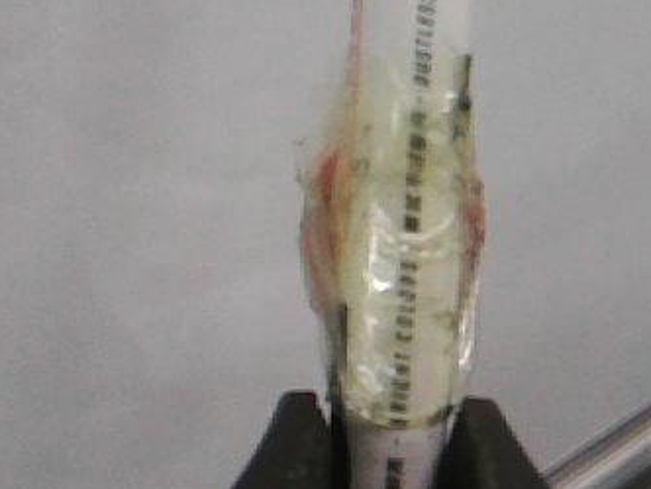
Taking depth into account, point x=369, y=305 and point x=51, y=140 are 7 centimetres apart.
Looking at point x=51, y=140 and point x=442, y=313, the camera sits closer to point x=442, y=313.
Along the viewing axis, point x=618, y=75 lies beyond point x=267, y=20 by 6 centimetres.
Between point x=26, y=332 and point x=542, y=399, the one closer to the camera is point x=26, y=332.
